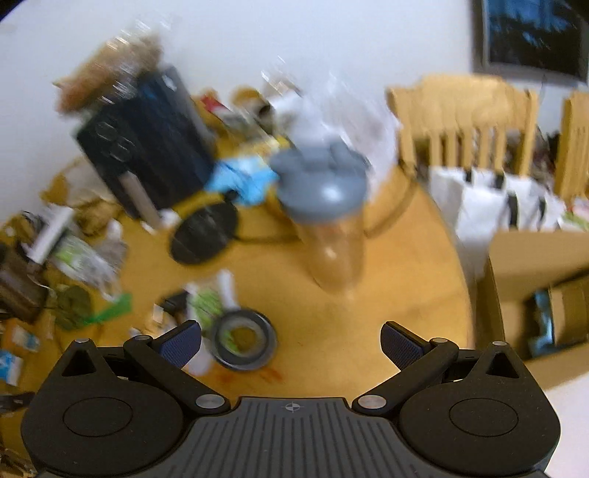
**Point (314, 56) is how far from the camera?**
23.3 in.

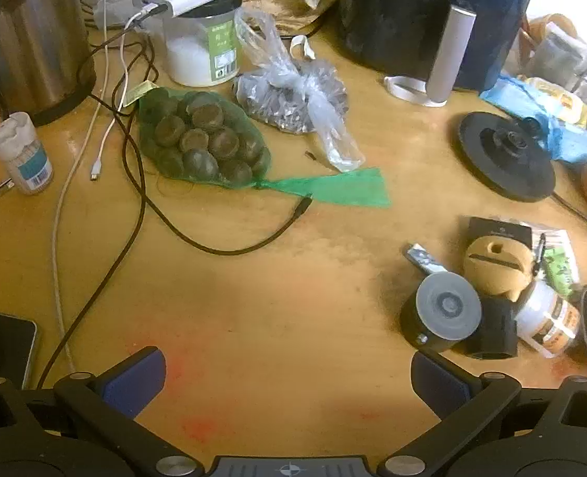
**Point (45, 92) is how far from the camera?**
14.2 in.

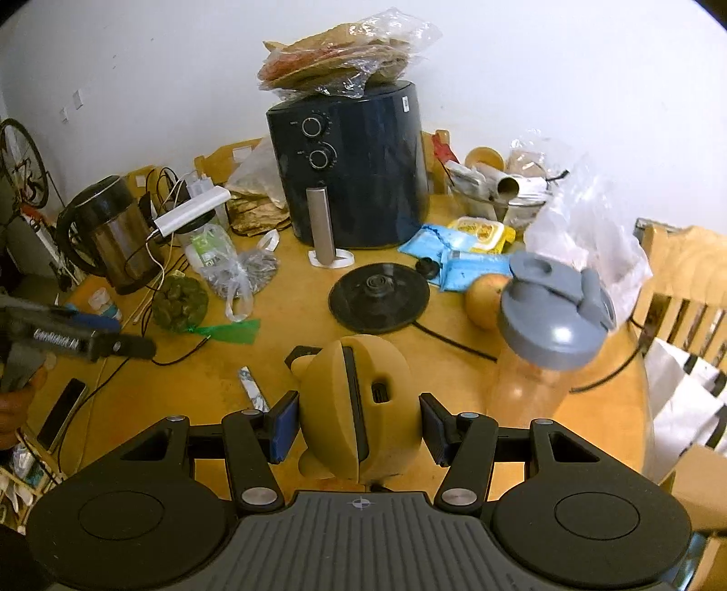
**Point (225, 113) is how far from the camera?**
29.2 in.

